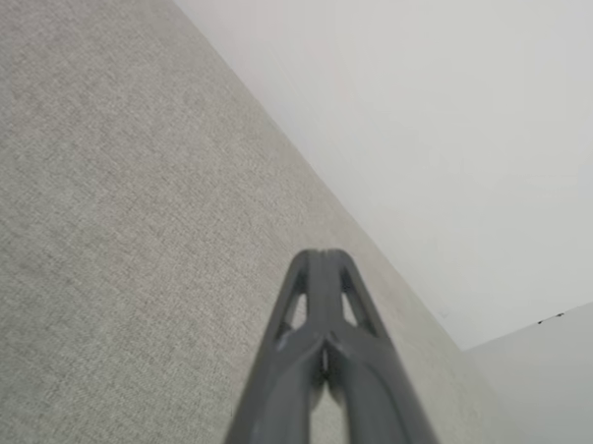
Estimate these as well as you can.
A string stretched from the point at (x=6, y=84) to the point at (x=79, y=13) would measure 0.093 meters.
The camera depth at the point at (x=326, y=26) is 0.588 meters.
Looking through the camera, the point at (x=481, y=184) is about 0.700 meters away.
The distance from the camera to the point at (x=6, y=84) is 0.218 meters.
The point at (x=79, y=13) appears at a camera distance of 0.287 meters.
Given the point at (x=157, y=45) and the point at (x=194, y=227), the farther one from the lens is the point at (x=157, y=45).
The distance separating the point at (x=326, y=26) and the point at (x=481, y=184) is roughly 0.325 meters.
The distance from the camera to the point at (x=207, y=119) is 0.344 meters.
